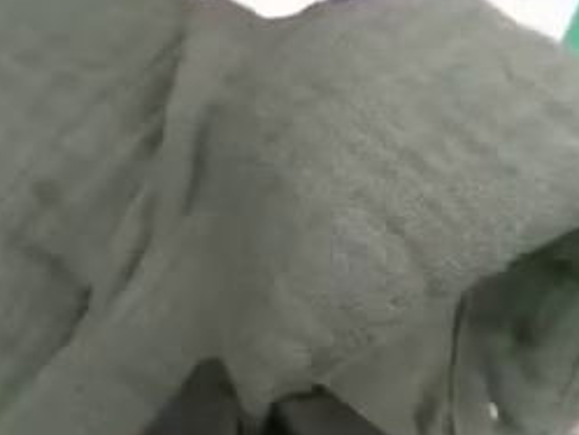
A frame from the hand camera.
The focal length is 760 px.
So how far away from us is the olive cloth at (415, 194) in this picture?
That's 0.099 m.
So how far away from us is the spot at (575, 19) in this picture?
That's 0.321 m.
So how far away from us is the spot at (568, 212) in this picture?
That's 0.102 m.
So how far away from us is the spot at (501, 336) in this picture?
That's 0.129 m.
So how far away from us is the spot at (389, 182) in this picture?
That's 0.100 m.
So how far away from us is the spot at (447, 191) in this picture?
That's 0.100 m.
